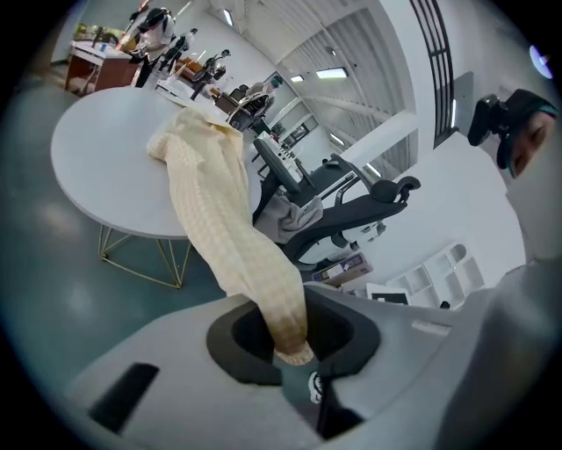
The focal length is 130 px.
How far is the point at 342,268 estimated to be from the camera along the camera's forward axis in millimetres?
1420

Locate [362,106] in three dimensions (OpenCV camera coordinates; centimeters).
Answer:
(187.8, -278.5, 236.0)

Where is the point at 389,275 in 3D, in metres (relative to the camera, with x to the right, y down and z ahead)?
(1.414, 0.744, 1.453)

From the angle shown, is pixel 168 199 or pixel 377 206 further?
pixel 377 206

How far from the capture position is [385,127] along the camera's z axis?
1294 millimetres

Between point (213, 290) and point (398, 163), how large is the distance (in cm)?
423.8

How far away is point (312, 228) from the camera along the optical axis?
0.57 metres

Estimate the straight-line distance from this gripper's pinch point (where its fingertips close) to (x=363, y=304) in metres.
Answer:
0.06

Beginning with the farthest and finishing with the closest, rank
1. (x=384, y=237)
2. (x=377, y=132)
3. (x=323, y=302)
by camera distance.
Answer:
(x=384, y=237) → (x=377, y=132) → (x=323, y=302)

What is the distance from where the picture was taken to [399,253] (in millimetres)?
1455

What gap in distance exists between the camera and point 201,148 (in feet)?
0.74

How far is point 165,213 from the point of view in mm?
132

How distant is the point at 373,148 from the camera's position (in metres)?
1.36

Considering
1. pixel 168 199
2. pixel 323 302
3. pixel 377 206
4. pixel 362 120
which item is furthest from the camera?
pixel 362 120

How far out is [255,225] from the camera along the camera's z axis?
580 millimetres

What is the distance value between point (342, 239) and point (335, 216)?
0.53m

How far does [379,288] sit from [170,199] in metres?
0.31

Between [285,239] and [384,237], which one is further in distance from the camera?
[384,237]

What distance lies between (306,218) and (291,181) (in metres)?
0.29

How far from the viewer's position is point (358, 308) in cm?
6.4

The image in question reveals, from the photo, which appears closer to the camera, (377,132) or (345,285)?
(377,132)

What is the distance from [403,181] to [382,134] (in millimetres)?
1501

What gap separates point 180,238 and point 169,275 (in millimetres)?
699

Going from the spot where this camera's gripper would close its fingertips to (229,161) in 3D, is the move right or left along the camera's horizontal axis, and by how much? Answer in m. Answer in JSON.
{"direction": "left", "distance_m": 0.139}

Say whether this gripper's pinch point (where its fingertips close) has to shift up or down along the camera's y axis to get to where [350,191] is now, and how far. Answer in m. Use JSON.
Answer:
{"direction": "up", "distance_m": 0.273}

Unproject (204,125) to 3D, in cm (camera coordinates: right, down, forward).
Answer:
(-22.2, -26.2, 28.4)

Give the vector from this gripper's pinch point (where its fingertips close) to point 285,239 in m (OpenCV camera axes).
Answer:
(-0.004, 0.036, 0.523)
